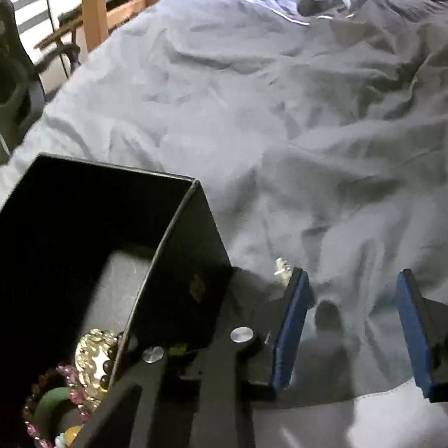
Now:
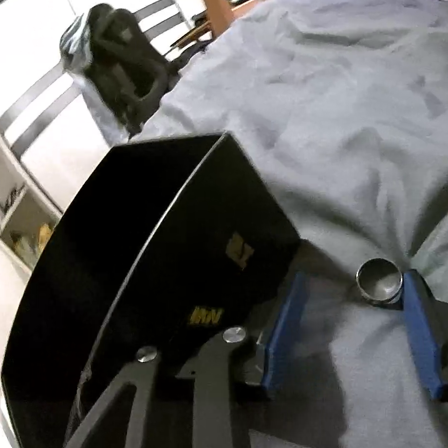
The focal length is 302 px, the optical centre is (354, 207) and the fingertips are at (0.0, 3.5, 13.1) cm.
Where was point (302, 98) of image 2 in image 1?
[178, 117]
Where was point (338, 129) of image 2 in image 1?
[211, 146]
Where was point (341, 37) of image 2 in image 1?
[213, 61]
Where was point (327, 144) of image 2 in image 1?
[202, 160]
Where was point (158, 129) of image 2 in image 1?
[44, 141]
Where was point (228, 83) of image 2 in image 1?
[108, 97]
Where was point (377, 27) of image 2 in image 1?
[246, 53]
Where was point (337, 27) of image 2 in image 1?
[210, 50]
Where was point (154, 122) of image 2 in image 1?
[37, 134]
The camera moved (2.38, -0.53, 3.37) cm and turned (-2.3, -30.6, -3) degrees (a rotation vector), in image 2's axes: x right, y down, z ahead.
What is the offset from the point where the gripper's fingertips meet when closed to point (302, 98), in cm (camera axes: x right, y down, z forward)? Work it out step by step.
In image 1: (178, 117)
Lens distortion: too large to triangulate
Estimated depth ≈ 21.0 cm
Right of the camera ≈ -3.8 cm
Down from the camera ≈ -8.1 cm
Offset = (right, down, depth) − fingertips = (-3.8, -8.1, 21.0) − (0.0, 3.5, 13.1) = (-3.8, -11.6, 7.9) cm
Between the fingers? no
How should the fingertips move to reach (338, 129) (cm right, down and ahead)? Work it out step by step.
In image 1: (211, 146)
Lens distortion: too large to triangulate
Estimated depth ≈ 14.6 cm
Right of the camera = (x − centre x) × depth ÷ focal length = (338 − 354) × 14.6 ÷ 302 = -0.8 cm
Down from the camera = (y − centre y) × depth ÷ focal length = (129 − 207) × 14.6 ÷ 302 = -3.8 cm
Offset = (right, down, depth) − fingertips = (-0.8, -3.8, 14.6) − (0.0, 3.5, 13.1) = (-0.8, -7.3, 1.5) cm
Between the fingers? no
